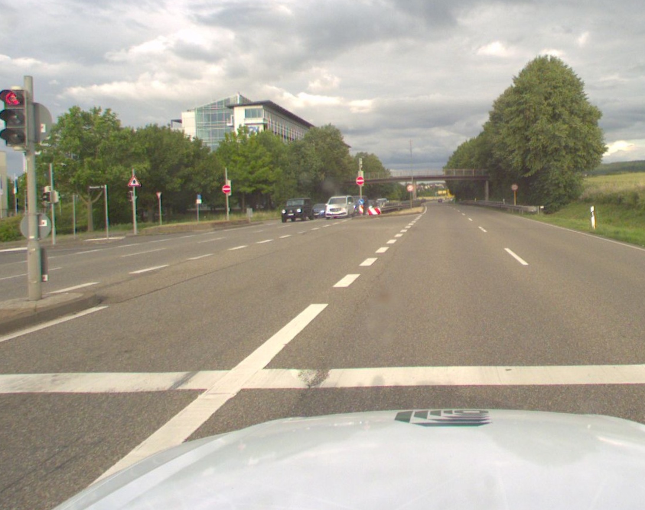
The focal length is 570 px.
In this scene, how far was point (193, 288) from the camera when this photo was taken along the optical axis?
35.9ft

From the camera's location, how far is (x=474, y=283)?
9.65m

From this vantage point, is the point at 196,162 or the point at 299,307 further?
the point at 196,162

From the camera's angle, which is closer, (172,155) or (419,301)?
(419,301)

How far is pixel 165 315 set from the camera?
8.35 meters

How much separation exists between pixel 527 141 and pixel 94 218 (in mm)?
42678

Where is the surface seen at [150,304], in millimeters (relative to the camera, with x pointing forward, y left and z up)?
(9523, 2484, -705)

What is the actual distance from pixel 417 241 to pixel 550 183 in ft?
97.5

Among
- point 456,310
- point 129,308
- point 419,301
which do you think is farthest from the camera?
point 129,308

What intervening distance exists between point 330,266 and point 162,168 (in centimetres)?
4898

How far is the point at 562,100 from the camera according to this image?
142 feet

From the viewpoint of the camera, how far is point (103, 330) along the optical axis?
7.67m

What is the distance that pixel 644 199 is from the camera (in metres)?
27.3

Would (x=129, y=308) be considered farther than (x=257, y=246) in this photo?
No

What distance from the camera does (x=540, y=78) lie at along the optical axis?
44.4m

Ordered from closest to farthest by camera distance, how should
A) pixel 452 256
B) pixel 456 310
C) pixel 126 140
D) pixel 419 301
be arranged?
pixel 456 310
pixel 419 301
pixel 452 256
pixel 126 140

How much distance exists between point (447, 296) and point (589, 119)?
41895 mm

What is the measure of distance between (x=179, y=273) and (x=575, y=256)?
9188 millimetres

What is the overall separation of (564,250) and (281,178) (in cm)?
6461

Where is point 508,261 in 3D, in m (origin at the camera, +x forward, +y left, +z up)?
(12.70, -4.33, -0.18)

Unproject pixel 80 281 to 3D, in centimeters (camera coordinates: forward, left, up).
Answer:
(1342, 489, -48)

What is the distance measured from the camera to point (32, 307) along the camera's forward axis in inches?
353

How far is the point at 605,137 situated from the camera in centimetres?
4237
